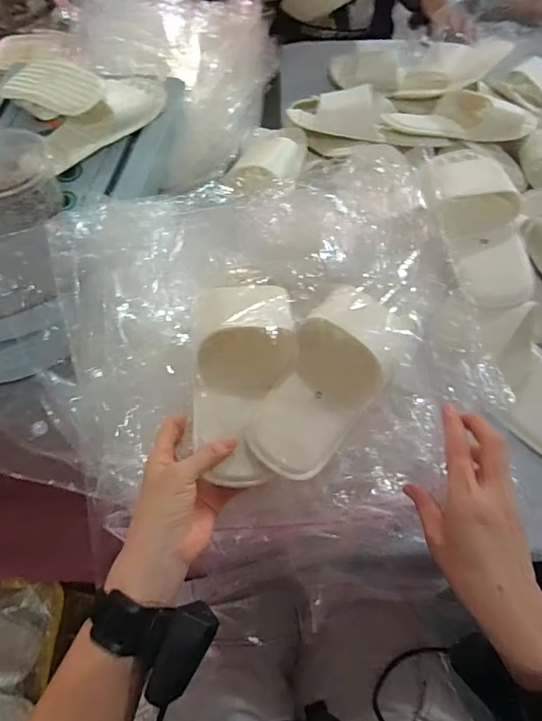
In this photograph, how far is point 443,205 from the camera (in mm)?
544

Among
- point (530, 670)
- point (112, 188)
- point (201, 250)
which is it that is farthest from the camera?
point (112, 188)

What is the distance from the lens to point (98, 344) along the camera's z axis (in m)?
0.496

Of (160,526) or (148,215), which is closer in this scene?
(160,526)

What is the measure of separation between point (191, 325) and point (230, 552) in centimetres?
23.4

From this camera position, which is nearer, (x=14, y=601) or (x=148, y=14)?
(x=14, y=601)

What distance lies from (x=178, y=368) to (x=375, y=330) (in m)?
0.210

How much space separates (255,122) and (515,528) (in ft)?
2.158

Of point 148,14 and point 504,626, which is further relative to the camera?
point 148,14

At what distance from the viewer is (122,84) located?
65.3 cm

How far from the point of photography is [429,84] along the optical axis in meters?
0.707

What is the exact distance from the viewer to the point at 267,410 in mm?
444

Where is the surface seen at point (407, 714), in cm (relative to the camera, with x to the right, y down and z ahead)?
(14.3, 37.1, 50.2)

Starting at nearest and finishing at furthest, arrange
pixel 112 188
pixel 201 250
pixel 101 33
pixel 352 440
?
pixel 352 440 < pixel 201 250 < pixel 112 188 < pixel 101 33

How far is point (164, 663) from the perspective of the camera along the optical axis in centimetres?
36.5

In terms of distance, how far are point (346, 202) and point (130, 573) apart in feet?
1.384

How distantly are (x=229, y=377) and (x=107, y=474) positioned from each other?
15.6cm

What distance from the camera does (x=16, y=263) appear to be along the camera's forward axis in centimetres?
45.1

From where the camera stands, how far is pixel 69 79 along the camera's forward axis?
600mm

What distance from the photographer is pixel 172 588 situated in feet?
1.253

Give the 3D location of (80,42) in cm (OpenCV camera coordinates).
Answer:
(-31.4, -52.7, 74.6)

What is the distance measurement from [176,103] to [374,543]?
63.7cm

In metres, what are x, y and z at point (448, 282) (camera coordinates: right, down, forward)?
(0.197, -0.088, 0.512)
